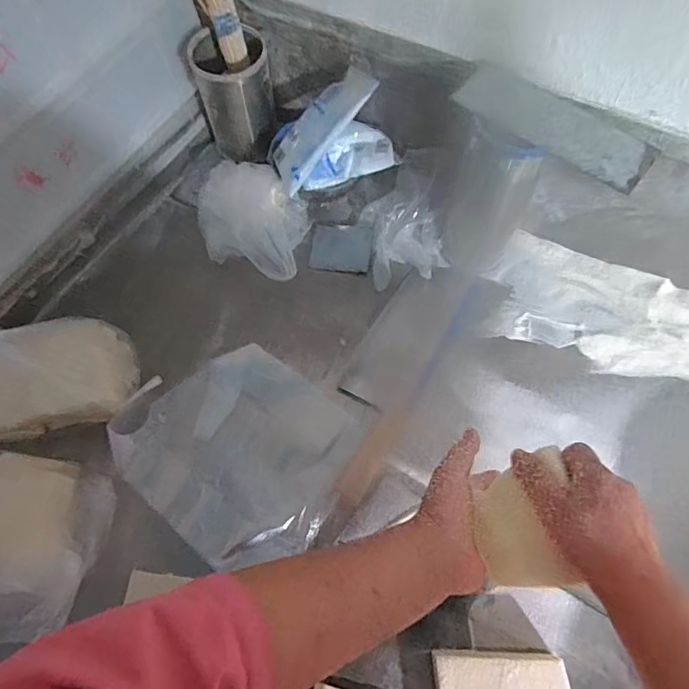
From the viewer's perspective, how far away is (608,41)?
0.43 metres

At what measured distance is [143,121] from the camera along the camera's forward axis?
2.100 feet

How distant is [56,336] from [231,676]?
0.39 meters

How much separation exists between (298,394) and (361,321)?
128 mm

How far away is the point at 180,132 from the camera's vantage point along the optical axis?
2.295 feet

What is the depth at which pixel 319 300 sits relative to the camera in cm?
62.5

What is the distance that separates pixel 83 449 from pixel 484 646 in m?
0.49

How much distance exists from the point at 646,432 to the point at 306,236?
1.656 ft

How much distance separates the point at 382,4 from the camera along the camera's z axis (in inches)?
20.82

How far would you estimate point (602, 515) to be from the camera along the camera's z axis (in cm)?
32.3

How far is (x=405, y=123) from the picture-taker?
0.64m

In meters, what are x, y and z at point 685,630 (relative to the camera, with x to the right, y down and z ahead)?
(0.203, 0.170, 0.270)

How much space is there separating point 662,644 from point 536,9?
53.9 centimetres

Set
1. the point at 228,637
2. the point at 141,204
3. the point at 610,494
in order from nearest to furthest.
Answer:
the point at 228,637, the point at 610,494, the point at 141,204

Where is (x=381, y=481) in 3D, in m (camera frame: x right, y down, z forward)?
(0.041, 0.151, 0.503)

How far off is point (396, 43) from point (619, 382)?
490 mm

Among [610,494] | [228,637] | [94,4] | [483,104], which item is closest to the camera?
[228,637]

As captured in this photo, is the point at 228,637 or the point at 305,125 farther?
the point at 305,125

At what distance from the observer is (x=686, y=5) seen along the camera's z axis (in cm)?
38.5

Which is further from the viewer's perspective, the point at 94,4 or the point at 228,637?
the point at 94,4

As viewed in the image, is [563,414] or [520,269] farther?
[520,269]

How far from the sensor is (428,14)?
51.5 cm

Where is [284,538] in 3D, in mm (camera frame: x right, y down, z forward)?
(-64, 207, 487)
